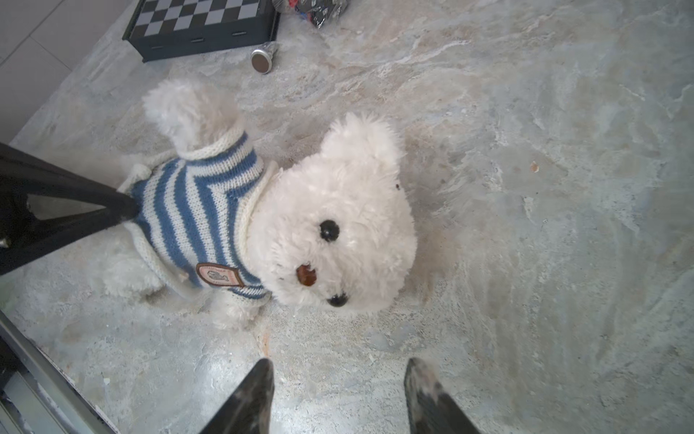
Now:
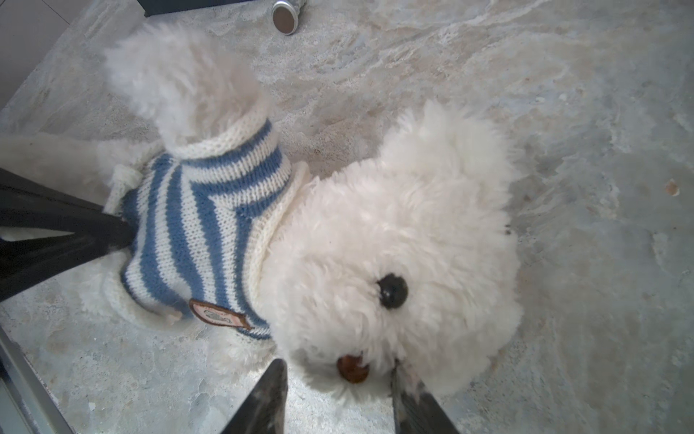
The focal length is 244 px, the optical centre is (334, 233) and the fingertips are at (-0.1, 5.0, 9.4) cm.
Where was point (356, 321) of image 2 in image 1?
[305, 245]
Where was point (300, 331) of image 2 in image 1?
[273, 257]
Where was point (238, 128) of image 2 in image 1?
[225, 138]
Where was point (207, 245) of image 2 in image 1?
[207, 218]
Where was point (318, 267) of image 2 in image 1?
[282, 219]
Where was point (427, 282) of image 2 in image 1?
[348, 221]
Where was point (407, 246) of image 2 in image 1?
[336, 202]
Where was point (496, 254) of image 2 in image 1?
[388, 200]
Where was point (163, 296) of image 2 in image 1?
[176, 257]
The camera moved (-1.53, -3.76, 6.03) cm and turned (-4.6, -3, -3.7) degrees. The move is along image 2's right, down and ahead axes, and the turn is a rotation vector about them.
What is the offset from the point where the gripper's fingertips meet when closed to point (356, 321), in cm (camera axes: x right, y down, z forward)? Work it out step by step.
Match in image 1: (305, 245)
Lens distortion: small
With the camera's turn undone = (305, 245) rotated by (4.6, 3, 3.7) degrees = (318, 224)
Shift in y = 224 - 321 = -97 px
Pixels from centre = 224 - 233 = -9 px
Depth = (focal length * move down - pixels from centre * move ahead) / shift = (244 * (-3.76) - (-9) * 6.03) / (-97) = (-917.44 - (-54.27)) / (-97) = -863.17 / (-97) = 8.9 cm
Right of the camera: about 0.8 cm
Down from the camera: about 3.0 cm
From the fingertips = (right, down, depth) - fingertips = (0.8, 3.0, 8.9) - (-0.1, 5.0, 9.4) = (0.9, -2.0, -0.5) cm
Between the fingers? no
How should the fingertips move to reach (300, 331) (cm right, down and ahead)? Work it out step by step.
Match in image 1: (273, 257)
Lens distortion: small
With the camera's turn undone = (273, 257) rotated by (4.6, 3, 3.7) degrees = (286, 234)
Shift in y = 234 - 331 = -97 px
Pixels from centre = 234 - 233 = 1 px
Depth = (focal length * move down - pixels from centre * move ahead) / shift = (244 * (-3.76) - 1 * 6.03) / (-97) = (-917.44 - 6.03) / (-97) = -923.47 / (-97) = 9.5 cm
Right of the camera: about -1.3 cm
Down from the camera: about 3.6 cm
From the fingertips = (right, down, depth) - fingertips = (-1.3, 3.6, 9.5) - (-0.1, 5.0, 9.4) = (-1.2, -1.4, 0.1) cm
Between the fingers? maybe
